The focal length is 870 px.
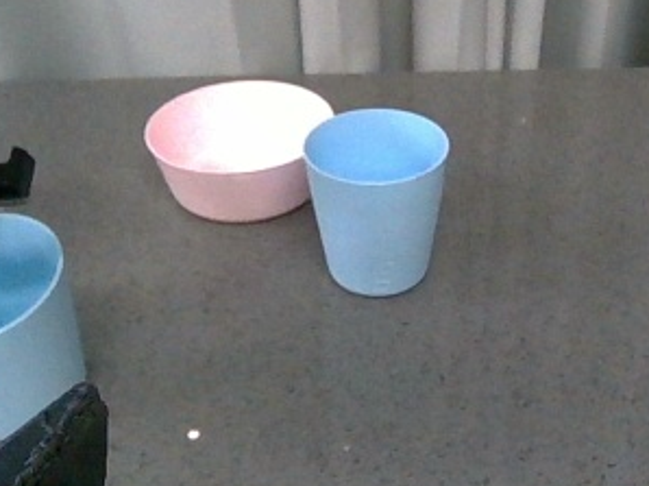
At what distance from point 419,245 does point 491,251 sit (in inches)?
2.55

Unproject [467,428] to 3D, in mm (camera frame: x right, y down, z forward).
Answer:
(66, 85, 401)

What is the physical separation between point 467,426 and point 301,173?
7.88 inches

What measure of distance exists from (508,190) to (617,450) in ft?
0.73

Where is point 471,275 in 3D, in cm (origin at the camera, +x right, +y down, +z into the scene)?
(8.5, 1.8, 49.4)

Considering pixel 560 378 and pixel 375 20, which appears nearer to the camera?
pixel 560 378

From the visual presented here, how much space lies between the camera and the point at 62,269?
15.64 inches

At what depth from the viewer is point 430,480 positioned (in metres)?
0.38

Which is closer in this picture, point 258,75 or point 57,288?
point 57,288

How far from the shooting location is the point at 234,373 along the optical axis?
44.0 centimetres

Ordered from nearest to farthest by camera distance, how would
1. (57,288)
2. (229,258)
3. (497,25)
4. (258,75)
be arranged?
(57,288) → (229,258) → (497,25) → (258,75)

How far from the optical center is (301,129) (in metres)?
0.59

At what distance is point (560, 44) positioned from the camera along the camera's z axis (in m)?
0.72

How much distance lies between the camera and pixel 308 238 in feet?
1.75

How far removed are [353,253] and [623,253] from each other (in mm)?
166

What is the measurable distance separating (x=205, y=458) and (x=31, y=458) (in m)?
0.32

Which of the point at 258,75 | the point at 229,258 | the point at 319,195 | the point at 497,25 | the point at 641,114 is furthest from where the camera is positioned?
the point at 258,75

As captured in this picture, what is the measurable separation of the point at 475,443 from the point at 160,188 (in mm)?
292

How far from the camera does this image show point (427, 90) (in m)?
0.69

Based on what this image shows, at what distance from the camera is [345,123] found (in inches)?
19.16

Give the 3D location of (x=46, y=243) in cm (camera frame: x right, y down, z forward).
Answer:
(-12.4, 0.0, 40.0)

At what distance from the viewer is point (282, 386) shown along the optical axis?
16.97 inches

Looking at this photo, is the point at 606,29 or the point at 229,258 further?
the point at 606,29
